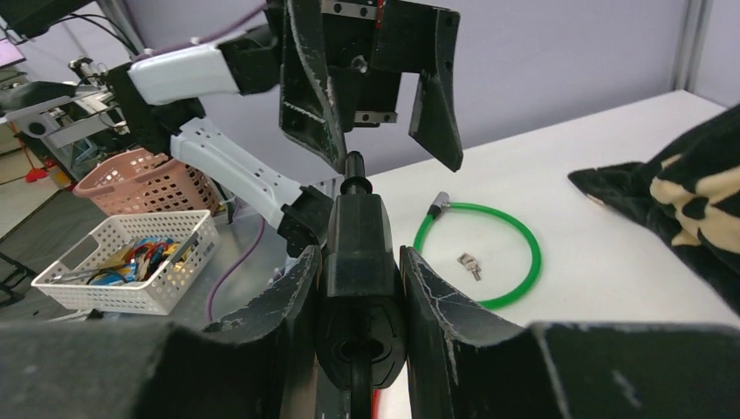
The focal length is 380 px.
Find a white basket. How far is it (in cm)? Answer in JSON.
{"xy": [153, 297], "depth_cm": 62.4}
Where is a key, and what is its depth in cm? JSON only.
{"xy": [466, 259], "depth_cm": 56.2}
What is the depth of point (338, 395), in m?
0.45
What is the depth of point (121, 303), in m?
0.66
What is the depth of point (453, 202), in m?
0.66
